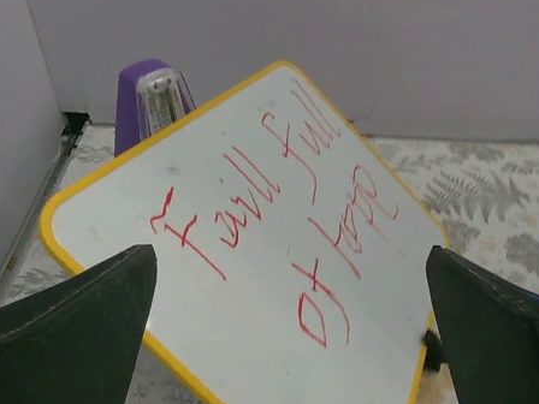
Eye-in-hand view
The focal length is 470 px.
[request] Should someone behind the camera, looking the same way, grab the small purple block near [149, 97] with their right or left hand if they want to reach across their body?
[reply] right
[request] Which way should a virtual pan shift the view, right or left, so that the small purple block near [149, 97] drifts toward the edge?
[reply] right
